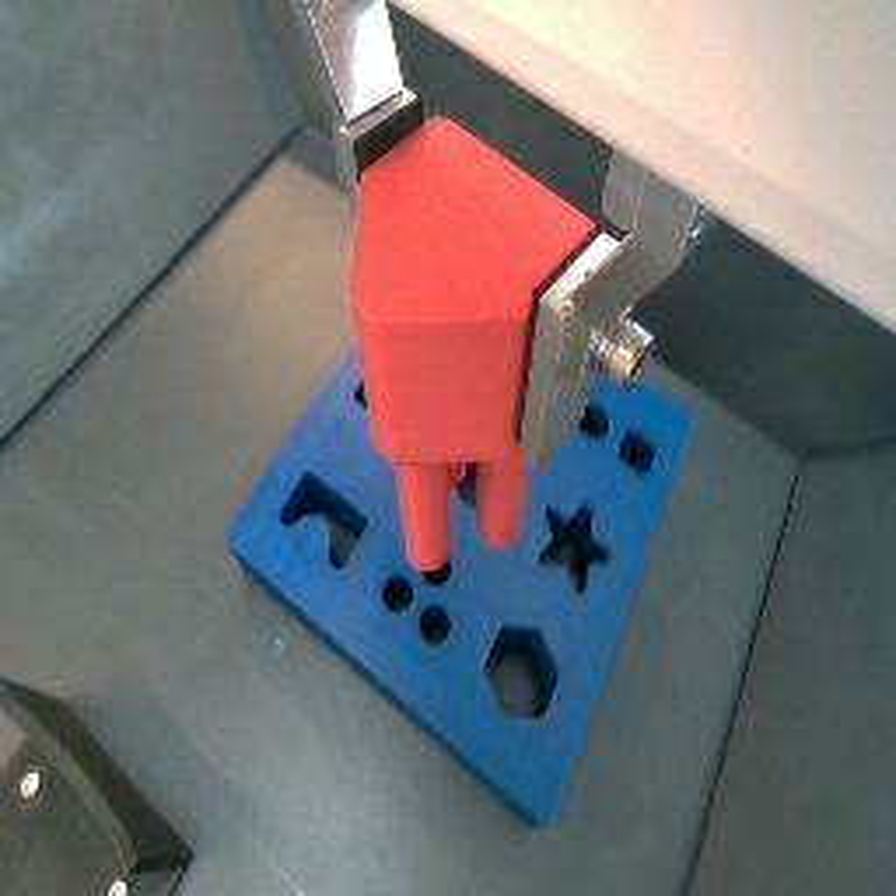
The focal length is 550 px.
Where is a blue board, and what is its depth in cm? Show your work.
Location: (505, 659)
Edges: (256, 487), (623, 615)
Size in the image = √((623 − 256)² + (615 − 487)²) = 389 px
True size ≈ 23.8 cm
Depth = focal length × true size ÷ size in the image = 550 × 23.8 ÷ 389 = 33.7 cm
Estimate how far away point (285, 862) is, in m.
0.322
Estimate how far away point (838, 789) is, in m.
0.297
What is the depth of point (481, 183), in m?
0.125
